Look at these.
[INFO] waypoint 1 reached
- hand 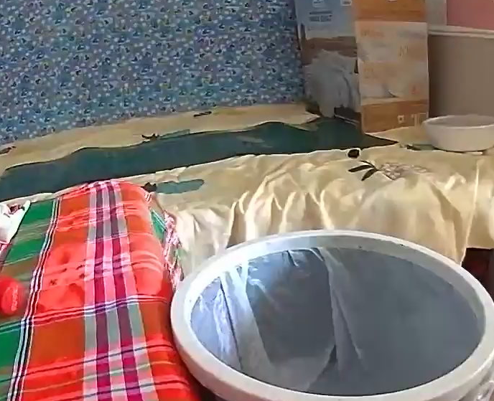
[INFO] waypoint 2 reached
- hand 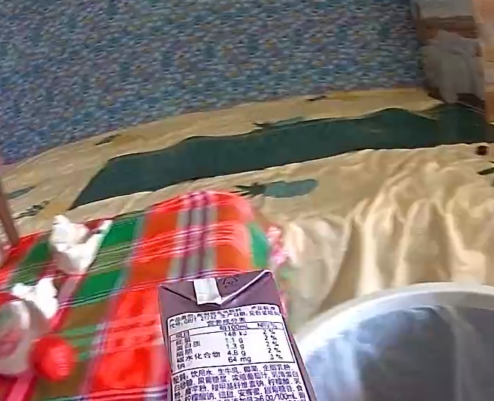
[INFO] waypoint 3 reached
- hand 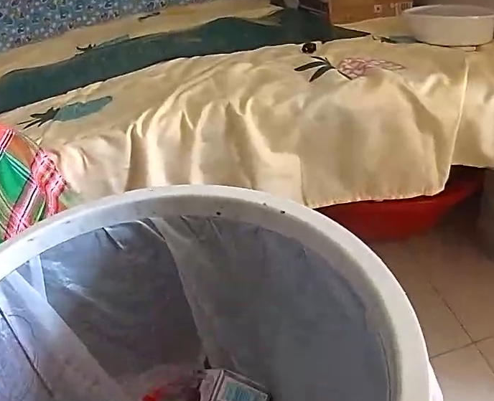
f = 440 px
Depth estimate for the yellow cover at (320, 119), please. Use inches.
From the lens, the yellow cover at (320, 119) is about 23.4 in away.

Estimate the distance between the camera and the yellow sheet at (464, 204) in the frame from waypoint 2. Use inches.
The yellow sheet at (464, 204) in the frame from waypoint 2 appears at a camera distance of 24.8 in.

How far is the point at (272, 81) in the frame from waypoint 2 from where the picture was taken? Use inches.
The point at (272, 81) in the frame from waypoint 2 appears at a camera distance of 60.7 in.

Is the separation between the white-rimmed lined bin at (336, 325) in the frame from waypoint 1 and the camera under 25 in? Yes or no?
yes

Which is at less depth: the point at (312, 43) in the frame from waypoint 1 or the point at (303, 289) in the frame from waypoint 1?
Comparing how far the point at (312, 43) in the frame from waypoint 1 and the point at (303, 289) in the frame from waypoint 1 are from the camera, the nearer is the point at (303, 289) in the frame from waypoint 1.

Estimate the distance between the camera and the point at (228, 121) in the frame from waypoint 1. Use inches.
The distance from the camera to the point at (228, 121) in the frame from waypoint 1 comes out to 60.1 in.

